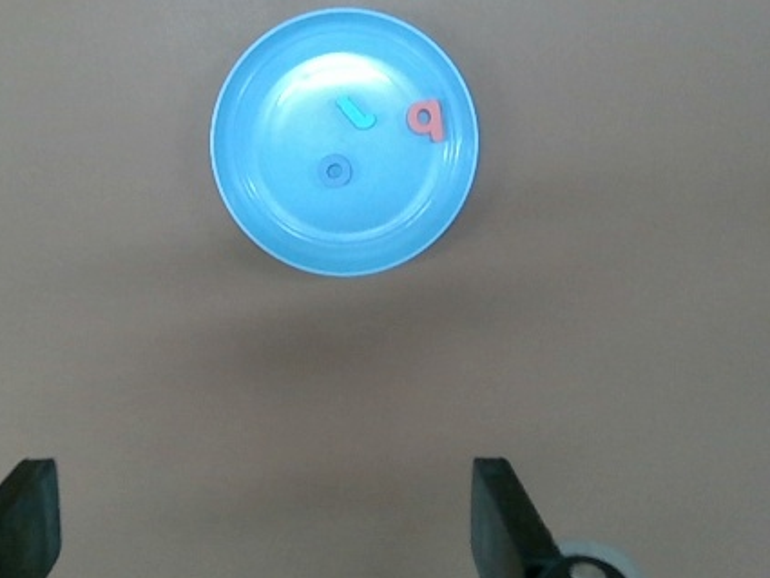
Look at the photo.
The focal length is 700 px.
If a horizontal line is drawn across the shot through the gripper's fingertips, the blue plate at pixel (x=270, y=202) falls above it.
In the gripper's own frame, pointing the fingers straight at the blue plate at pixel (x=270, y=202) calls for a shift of 2.2 centimetres to the left and 3.4 centimetres up.
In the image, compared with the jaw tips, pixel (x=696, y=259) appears higher.
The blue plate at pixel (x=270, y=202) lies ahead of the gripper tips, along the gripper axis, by 38.5 centimetres.
